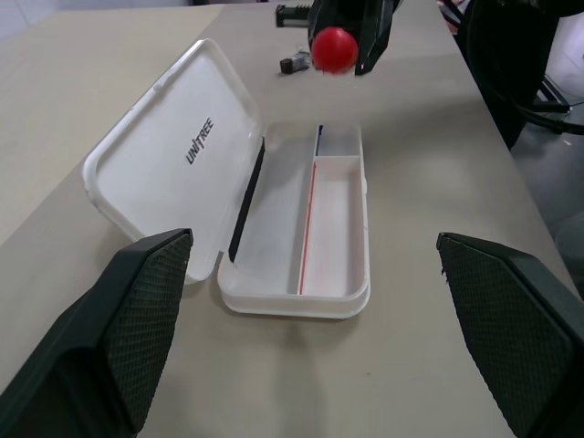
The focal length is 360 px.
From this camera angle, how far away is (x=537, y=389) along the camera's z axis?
0.207 ft

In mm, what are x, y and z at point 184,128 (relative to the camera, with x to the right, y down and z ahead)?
(-68, -59, 229)

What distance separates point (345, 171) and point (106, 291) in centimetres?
24.3

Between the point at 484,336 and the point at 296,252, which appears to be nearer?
the point at 484,336

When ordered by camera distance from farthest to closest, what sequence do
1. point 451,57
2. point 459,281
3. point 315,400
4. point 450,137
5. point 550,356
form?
1. point 451,57
2. point 450,137
3. point 315,400
4. point 459,281
5. point 550,356

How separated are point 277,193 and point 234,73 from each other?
0.104 meters

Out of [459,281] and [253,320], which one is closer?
[459,281]

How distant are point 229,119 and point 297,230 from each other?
0.342ft

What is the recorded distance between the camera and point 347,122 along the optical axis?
346mm

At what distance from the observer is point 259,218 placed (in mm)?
262

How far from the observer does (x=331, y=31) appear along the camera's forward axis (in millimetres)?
169

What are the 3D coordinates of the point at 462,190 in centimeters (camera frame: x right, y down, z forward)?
(12.7, -2.3, 26.8)

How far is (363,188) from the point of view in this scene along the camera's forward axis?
10.05 inches

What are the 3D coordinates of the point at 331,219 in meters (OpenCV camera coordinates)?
(0.028, -0.001, 0.253)

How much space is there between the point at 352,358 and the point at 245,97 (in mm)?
223

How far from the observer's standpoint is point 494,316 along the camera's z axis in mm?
76

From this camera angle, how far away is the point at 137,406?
0.220 ft

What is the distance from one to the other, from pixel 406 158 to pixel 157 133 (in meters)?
0.197

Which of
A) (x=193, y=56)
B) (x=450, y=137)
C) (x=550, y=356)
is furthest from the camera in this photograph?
(x=450, y=137)

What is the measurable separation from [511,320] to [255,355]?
0.466 ft

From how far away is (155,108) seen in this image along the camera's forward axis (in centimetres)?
20.8

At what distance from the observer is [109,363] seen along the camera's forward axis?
0.059m

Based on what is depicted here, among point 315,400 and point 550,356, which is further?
point 315,400
